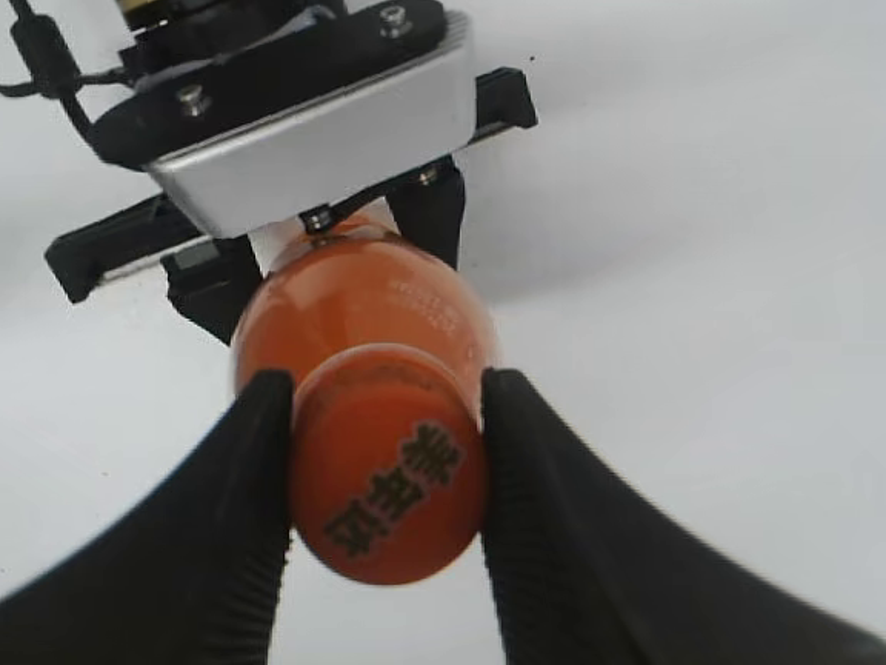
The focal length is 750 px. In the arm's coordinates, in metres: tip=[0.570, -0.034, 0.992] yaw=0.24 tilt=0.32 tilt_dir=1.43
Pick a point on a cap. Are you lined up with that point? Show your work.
Cap: pixel (386, 485)
Going straight down, the gripper lands at: (390, 424)
Error right in the picture ≈ -0.004 m
Error up in the picture ≈ -0.002 m
Picture right, in the arm's axes = (cos(yaw), sin(yaw)) = (cos(0.24), sin(0.24)) = (0.971, 0.238)
Picture up, in the arm's axes = (-sin(yaw), cos(yaw)) = (-0.238, 0.971)
Move = error right × picture right + error up × picture up = -0.004 × (0.971, 0.238) + (-0.002) × (-0.238, 0.971) = (-0.003, -0.003) m
Goal = tip + move = (0.570, -0.034) + (-0.003, -0.003) = (0.567, -0.037) m
Distance to move = √((-0.003)² + (-0.003)²) = 0.004 m
Lined up (within 0.02 m)? 0.004 < 0.02, so yes
